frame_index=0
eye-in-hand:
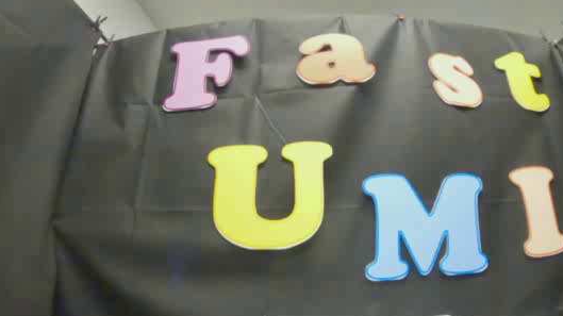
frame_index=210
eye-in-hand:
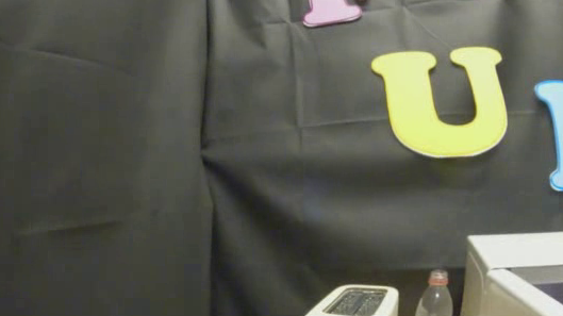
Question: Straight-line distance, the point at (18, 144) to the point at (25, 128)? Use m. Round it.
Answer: 0.04 meters

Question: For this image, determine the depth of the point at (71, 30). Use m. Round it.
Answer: 0.64 meters

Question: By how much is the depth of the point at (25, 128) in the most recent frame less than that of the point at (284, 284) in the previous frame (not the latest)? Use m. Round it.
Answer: 0.31 meters

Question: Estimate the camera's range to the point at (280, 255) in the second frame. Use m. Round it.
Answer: 0.87 meters

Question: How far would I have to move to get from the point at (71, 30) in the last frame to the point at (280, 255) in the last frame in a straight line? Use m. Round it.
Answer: 0.84 meters

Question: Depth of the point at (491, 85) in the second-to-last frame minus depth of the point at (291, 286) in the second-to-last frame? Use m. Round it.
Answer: 0.24 meters

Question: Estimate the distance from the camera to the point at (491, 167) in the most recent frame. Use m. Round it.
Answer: 0.72 meters

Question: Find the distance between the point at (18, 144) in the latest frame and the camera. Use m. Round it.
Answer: 0.50 meters

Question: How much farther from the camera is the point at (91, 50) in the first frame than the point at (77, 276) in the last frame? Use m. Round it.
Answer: 0.68 meters

